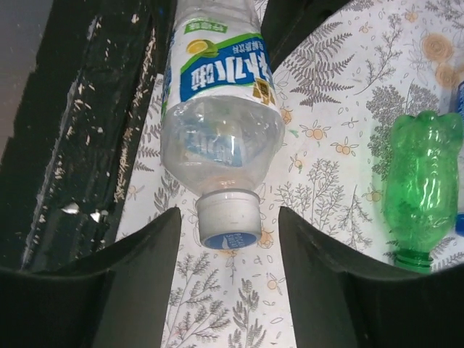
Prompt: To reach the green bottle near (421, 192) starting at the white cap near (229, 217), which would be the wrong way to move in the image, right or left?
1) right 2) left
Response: 2)

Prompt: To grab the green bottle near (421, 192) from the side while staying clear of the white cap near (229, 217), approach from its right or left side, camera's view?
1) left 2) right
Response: 2)

